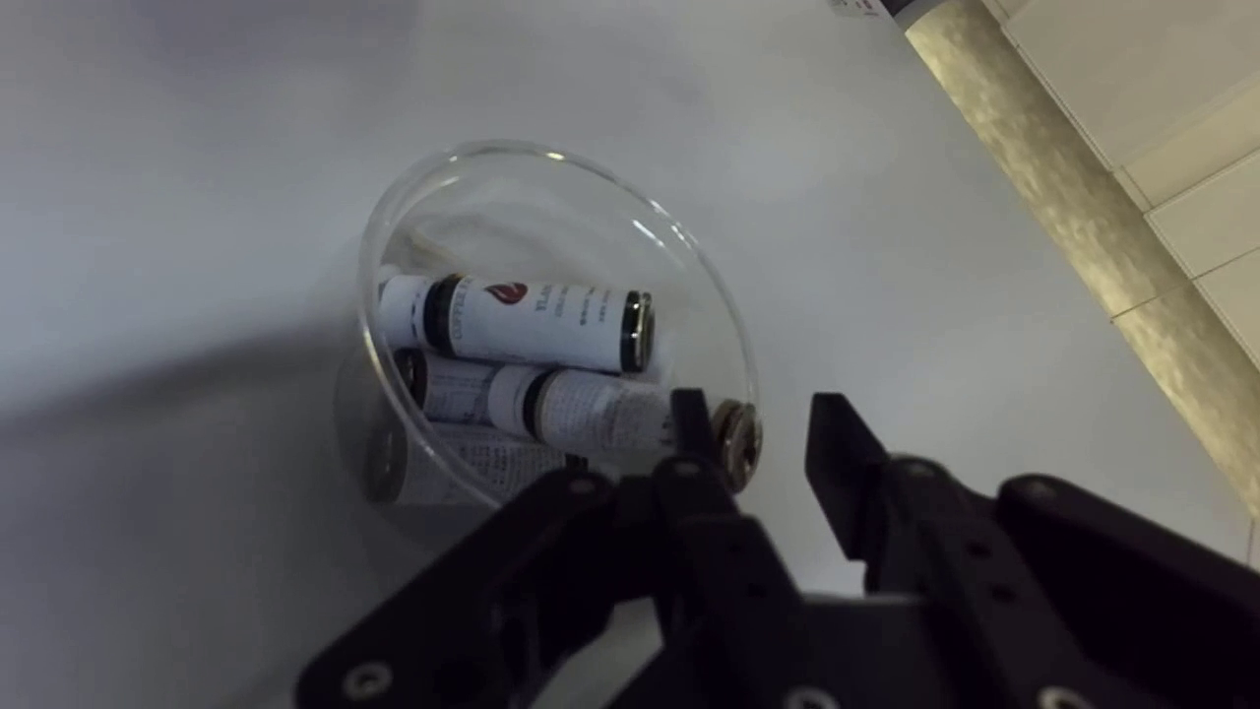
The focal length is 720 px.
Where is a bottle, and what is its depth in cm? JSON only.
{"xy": [535, 323], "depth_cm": 20.0}
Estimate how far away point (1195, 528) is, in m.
0.543
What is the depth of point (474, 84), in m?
0.319
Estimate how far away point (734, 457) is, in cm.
20.3
